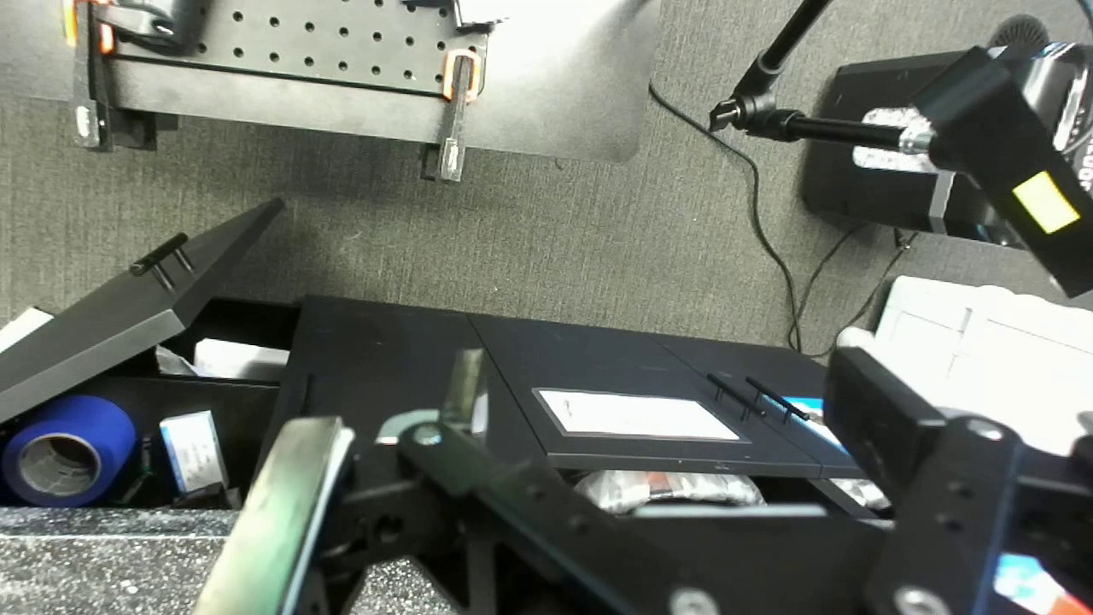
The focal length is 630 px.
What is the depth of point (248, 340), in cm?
116.4
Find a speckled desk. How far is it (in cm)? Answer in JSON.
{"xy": [94, 567], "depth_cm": 42.6}
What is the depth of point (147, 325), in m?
0.476
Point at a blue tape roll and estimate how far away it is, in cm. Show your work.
Position in the image: (96, 427)
Edges: (37, 419), (107, 489)
Span in the image = sqrt((107 - 37)**2 + (489 - 419)**2) = 99 px
Real span ~ 11.0 cm
Depth = focal length * real span / span in the image = 630 * 11.0 / 99 = 70.0 cm
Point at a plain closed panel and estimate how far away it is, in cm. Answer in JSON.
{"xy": [385, 350], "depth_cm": 94.5}
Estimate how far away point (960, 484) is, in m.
0.093
